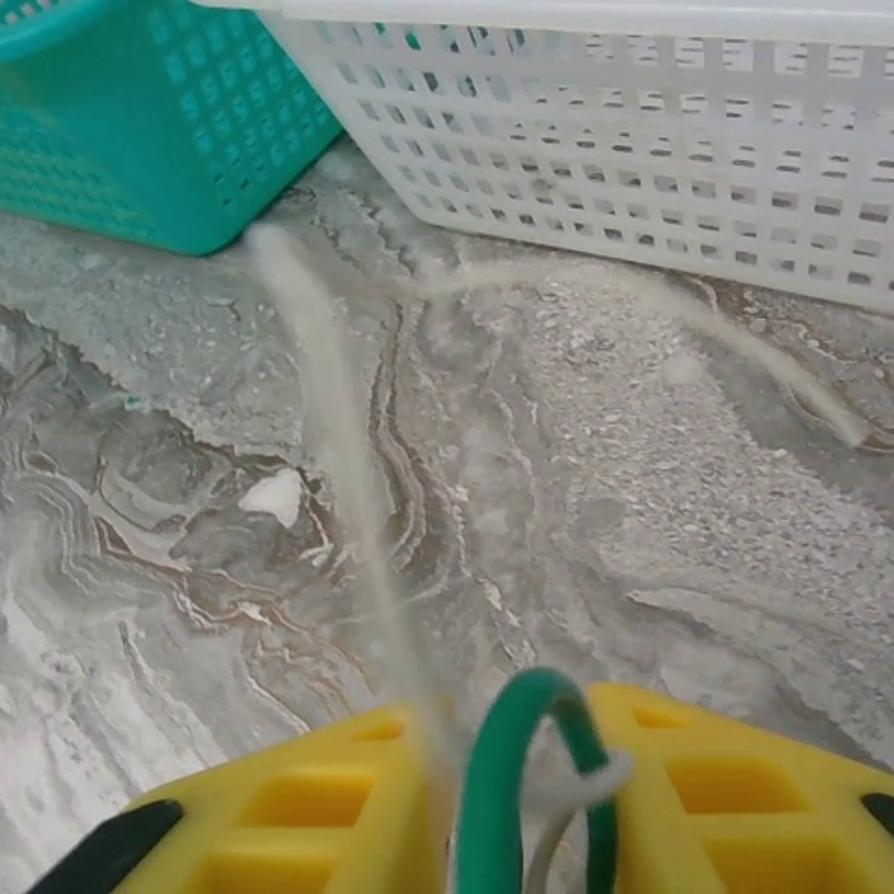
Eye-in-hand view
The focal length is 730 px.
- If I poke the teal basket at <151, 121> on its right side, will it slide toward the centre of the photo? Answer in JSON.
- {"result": "no"}
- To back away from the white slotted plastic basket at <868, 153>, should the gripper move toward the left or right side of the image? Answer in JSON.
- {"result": "left"}
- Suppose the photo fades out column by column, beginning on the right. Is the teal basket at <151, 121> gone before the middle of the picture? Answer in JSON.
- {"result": "no"}
